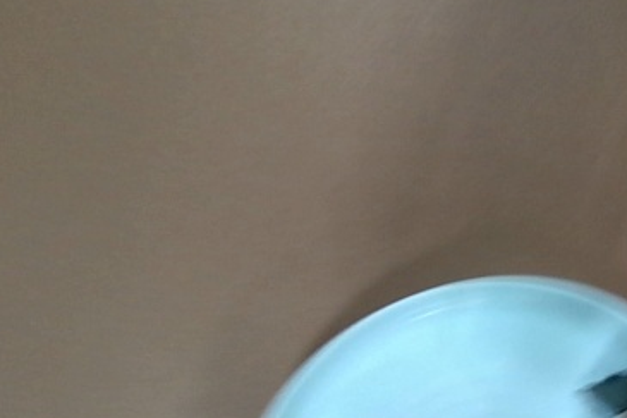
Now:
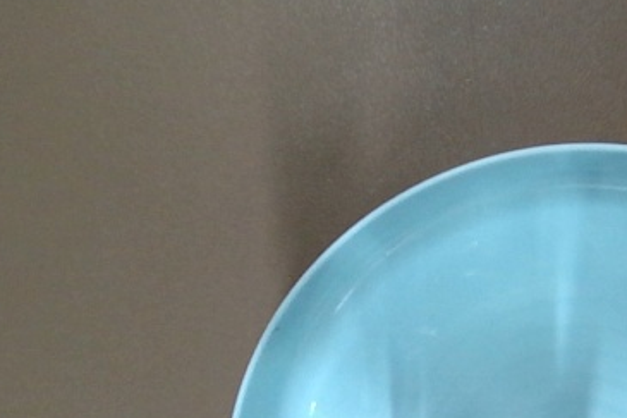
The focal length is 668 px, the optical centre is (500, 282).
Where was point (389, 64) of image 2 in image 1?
[472, 183]
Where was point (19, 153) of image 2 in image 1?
[175, 148]
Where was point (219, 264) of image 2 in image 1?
[298, 277]
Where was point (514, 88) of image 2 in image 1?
[548, 228]
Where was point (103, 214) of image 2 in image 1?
[223, 213]
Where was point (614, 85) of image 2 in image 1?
[611, 248]
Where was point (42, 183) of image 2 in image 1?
[184, 175]
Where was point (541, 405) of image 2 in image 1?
out of view
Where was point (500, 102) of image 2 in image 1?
[536, 234]
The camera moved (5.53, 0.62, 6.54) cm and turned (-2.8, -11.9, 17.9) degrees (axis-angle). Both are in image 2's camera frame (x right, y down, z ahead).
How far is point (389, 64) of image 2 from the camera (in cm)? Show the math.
In image 1: (472, 183)
Lens distortion: small
Corrected for the turn = (472, 183) rotated by (2.8, 11.9, -17.9) degrees = (575, 141)
Shift in x = 575 - 389 = 186 px
Pixels from centre = 575 - 500 = 75 px
Depth = (focal length * move right - pixels from centre * move ahead) / shift = (668 * 5.53 - 75 * 6.54) / 186 = (3694.04 - 490.5) / 186 = 3203.54 / 186 = 17.2 cm
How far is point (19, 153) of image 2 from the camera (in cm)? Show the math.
In image 1: (175, 148)
Lens distortion: small
Corrected for the turn = (175, 148) rotated by (2.8, 11.9, -17.9) degrees = (302, 205)
Shift in x = 302 - 19 = 283 px
Pixels from centre = 302 - 500 = -198 px
Depth = (focal length * move right - pixels from centre * move ahead) / shift = (668 * 5.53 - (-198) * 6.54) / 283 = (3694.04 - (-1294.92)) / 283 = 4988.96 / 283 = 17.6 cm
